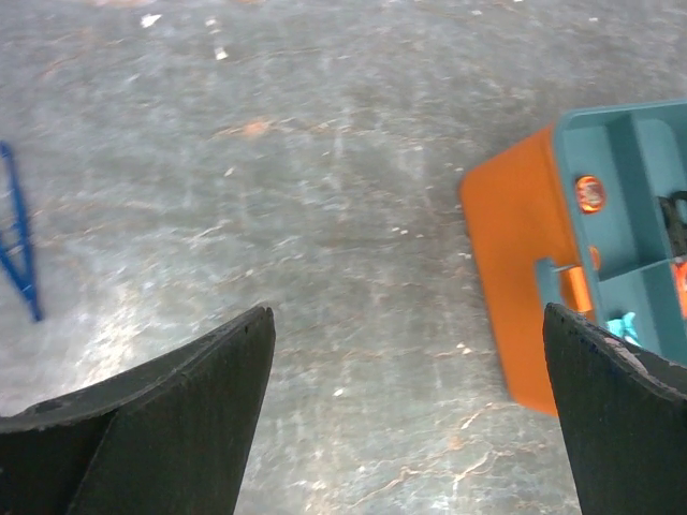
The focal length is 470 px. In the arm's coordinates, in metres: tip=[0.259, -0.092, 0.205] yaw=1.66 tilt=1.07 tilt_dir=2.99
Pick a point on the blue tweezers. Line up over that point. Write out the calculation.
Blue tweezers: at (22, 276)
Where the gripper would land: (297, 321)
Gap right in the image ≈ -0.160 m
Gap up in the image ≈ 0.025 m
Image right, in the arm's axes = (cos(yaw), sin(yaw)) = (cos(1.66), sin(1.66)) = (-0.089, 0.996)
Image up, in the arm's axes = (-sin(yaw), cos(yaw)) = (-0.996, -0.089)
Move = gap right · image right + gap up · image up = -0.160 · (-0.089, 0.996) + 0.025 · (-0.996, -0.089) = (-0.011, -0.162) m
Goal = tip + move = (0.259, -0.092) + (-0.011, -0.162) = (0.248, -0.254) m
Length of the move = √((-0.011)² + (-0.162)²) = 0.162 m
Lined up to begin with (within 0.02 m)? 0.162 ≥ 0.02, so no
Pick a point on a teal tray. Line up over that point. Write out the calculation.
Teal tray: at (641, 145)
Where the gripper would land: (297, 321)
Gap right in the image ≈ 0.206 m
Gap up in the image ≈ 0.117 m
Image right, in the arm's axes = (cos(yaw), sin(yaw)) = (cos(1.66), sin(1.66)) = (-0.089, 0.996)
Image up, in the arm's axes = (-sin(yaw), cos(yaw)) = (-0.996, -0.089)
Move = gap right · image right + gap up · image up = 0.206 · (-0.089, 0.996) + 0.117 · (-0.996, -0.089) = (-0.135, 0.195) m
Goal = tip + move = (0.259, -0.092) + (-0.135, 0.195) = (0.124, 0.103) m
Length of the move = √((-0.135)² + 0.195²) = 0.237 m
Lined up to begin with (within 0.02 m)? 0.237 ≥ 0.02, so no
